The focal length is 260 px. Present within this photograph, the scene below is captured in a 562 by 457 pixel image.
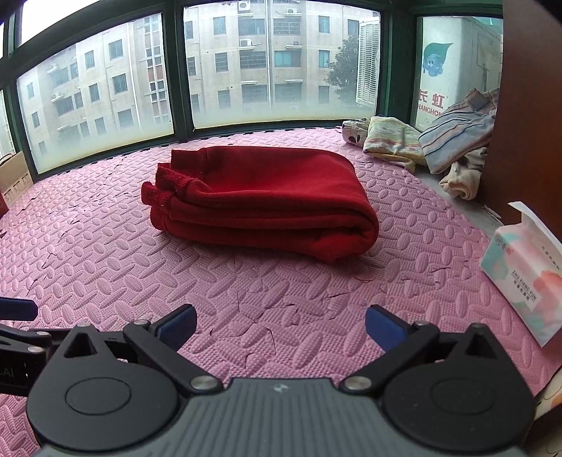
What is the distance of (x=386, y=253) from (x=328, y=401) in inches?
9.09

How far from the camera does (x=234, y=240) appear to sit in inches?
10.21

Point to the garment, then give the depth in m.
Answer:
[260,204], 0.243 m

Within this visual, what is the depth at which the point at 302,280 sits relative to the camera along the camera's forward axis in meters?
0.23

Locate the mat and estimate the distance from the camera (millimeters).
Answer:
[105,253], 275 millimeters

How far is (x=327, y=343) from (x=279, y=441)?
150 mm

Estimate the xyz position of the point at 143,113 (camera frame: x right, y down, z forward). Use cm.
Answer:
(-39.2, -37.2, 61.0)

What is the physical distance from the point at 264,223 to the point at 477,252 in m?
0.25

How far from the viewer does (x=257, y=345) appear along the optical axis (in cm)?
18.2

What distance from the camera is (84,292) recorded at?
0.22 metres

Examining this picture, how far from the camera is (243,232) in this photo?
0.838ft

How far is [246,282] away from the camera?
0.771ft

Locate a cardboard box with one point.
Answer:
[14, 179]

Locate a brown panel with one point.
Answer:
(527, 105)

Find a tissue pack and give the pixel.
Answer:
[523, 271]

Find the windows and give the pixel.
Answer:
(274, 67)

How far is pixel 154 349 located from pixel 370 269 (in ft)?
0.70

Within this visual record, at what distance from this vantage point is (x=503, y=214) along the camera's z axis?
299mm

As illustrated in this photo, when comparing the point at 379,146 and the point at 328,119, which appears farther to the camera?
the point at 328,119

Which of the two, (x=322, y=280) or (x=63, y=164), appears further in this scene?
(x=63, y=164)

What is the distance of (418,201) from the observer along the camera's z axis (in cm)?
34.2

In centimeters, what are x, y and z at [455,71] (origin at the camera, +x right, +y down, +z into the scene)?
(61.1, -60.0, 60.8)

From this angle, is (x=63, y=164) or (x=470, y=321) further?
(x=63, y=164)
